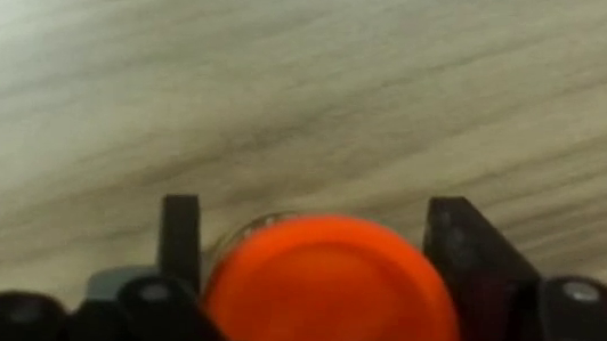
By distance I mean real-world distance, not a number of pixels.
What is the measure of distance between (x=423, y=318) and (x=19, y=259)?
9.8 centimetres

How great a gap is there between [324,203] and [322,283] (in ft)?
0.18

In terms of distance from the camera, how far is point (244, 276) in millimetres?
154

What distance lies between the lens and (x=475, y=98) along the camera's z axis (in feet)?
0.69

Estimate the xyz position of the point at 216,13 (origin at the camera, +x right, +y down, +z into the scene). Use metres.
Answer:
(-0.021, -0.038, 0.198)

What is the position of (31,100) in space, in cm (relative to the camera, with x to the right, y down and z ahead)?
(-6.5, -1.7, 19.3)

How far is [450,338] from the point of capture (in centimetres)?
15.9

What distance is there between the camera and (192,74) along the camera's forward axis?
19.9 cm

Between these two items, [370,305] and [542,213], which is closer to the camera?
[370,305]

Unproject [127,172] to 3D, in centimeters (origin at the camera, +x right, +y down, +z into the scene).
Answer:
(-4.3, 0.1, 19.9)

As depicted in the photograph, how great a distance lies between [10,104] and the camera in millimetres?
192

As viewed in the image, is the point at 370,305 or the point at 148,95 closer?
the point at 370,305

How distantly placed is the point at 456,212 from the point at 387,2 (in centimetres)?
6.4

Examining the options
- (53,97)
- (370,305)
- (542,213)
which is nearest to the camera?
(370,305)

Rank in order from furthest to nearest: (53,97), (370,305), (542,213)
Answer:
(542,213), (53,97), (370,305)

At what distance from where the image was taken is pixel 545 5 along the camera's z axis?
0.21 meters

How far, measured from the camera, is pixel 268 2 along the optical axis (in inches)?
7.86

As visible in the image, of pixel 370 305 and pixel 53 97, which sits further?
pixel 53 97

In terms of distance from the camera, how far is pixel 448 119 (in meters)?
0.21

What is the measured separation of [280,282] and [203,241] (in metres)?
0.05

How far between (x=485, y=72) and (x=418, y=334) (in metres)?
0.08

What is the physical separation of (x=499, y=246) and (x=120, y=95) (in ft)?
0.31

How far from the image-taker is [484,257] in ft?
0.49
